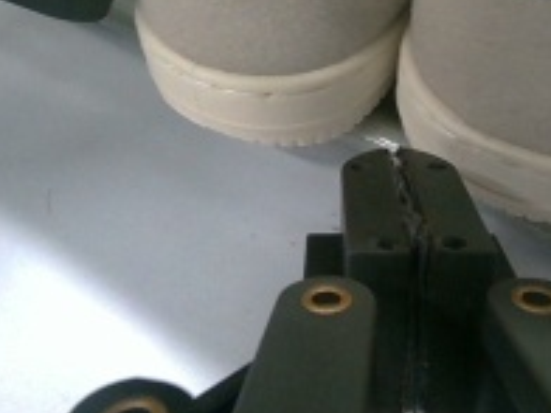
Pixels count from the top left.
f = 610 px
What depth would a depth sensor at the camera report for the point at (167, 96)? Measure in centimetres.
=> 14.2 cm.
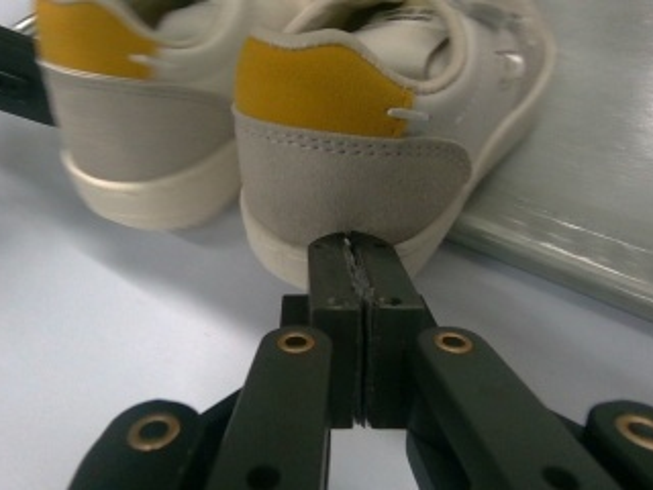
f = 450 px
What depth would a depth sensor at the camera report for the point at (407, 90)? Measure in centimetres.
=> 9.4 cm.
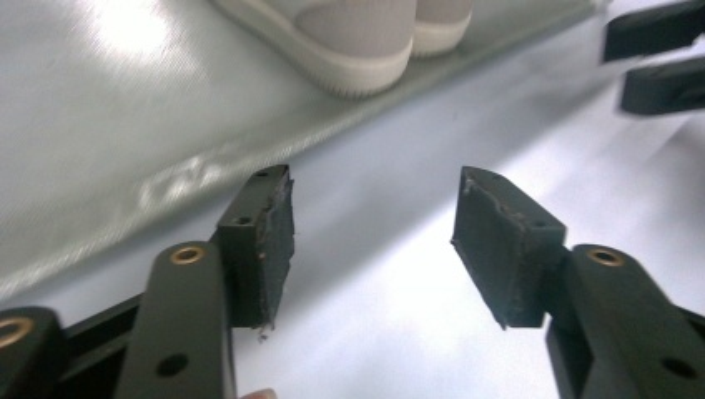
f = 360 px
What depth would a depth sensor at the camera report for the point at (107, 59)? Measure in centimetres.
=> 18.0 cm.
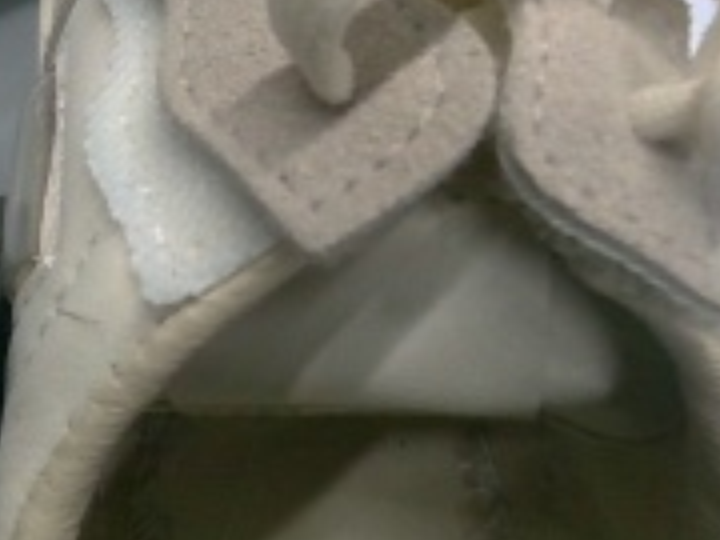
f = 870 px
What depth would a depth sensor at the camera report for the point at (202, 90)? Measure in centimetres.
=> 6.3 cm.
